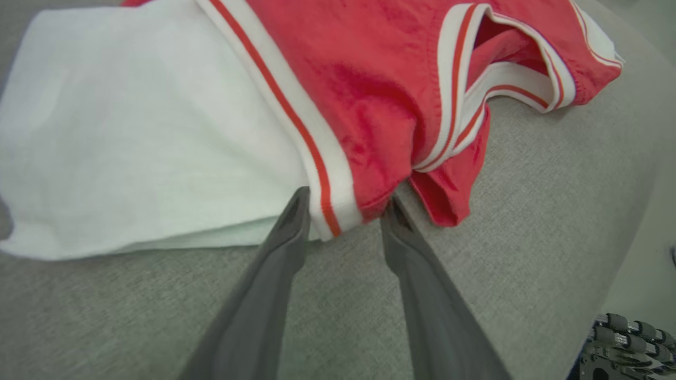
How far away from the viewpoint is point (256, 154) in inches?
4.99

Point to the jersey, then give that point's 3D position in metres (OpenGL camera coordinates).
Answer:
[370,105], at (0.014, 0.033, -0.112)

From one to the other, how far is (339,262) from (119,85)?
0.460 feet

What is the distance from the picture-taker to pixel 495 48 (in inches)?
5.77

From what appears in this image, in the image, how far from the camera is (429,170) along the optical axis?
0.132 meters

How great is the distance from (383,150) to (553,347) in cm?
13.3

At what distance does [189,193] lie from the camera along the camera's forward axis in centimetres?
11.8

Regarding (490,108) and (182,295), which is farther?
(490,108)

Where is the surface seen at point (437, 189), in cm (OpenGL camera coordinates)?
(5.3, -0.5, -13.8)

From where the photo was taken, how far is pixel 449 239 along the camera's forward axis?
130mm

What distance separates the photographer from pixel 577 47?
0.606 feet

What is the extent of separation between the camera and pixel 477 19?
0.128m

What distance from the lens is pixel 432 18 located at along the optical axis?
126mm

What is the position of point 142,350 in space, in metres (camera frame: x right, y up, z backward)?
(-0.072, -0.063, -0.091)

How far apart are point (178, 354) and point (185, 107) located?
0.359 feet

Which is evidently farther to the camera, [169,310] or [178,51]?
[178,51]

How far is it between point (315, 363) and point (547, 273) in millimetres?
130
